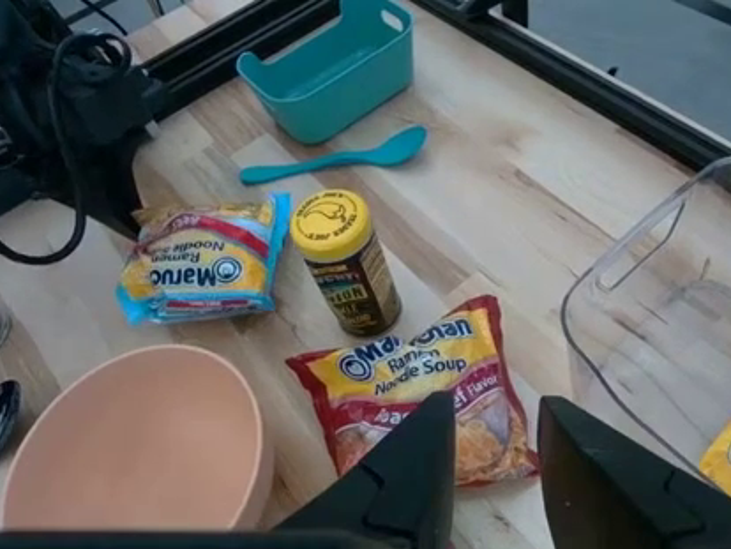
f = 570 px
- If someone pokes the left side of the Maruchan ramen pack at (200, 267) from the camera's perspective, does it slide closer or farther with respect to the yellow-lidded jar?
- Closer.
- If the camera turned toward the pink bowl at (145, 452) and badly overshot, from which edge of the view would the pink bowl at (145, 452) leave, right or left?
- Right.
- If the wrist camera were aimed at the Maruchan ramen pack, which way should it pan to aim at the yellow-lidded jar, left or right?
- Right.
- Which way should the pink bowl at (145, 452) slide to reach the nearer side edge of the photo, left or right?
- Left.
